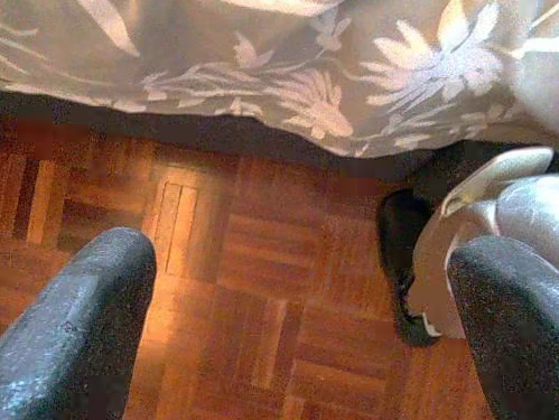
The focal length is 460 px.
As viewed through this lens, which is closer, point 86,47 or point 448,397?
point 86,47

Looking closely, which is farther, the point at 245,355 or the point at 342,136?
the point at 245,355

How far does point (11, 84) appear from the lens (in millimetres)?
388

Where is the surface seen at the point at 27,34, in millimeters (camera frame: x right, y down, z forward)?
(-160, -111, 285)

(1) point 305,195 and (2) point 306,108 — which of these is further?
(1) point 305,195

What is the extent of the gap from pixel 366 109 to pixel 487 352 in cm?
22.9

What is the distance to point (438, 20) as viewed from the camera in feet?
0.689

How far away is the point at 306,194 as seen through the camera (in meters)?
0.644

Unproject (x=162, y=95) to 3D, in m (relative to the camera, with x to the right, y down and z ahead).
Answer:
(-0.090, -0.088, 0.351)

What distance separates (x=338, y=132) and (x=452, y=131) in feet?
0.271

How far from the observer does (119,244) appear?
0.088 meters

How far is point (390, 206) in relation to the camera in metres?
0.606

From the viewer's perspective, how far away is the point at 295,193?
2.120 feet

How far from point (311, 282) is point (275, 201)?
0.129 m

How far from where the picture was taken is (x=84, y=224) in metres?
0.681

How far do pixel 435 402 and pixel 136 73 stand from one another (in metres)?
0.572

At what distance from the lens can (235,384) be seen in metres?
0.648

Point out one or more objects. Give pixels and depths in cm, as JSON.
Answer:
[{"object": "floor", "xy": [244, 300], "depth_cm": 65.1}]
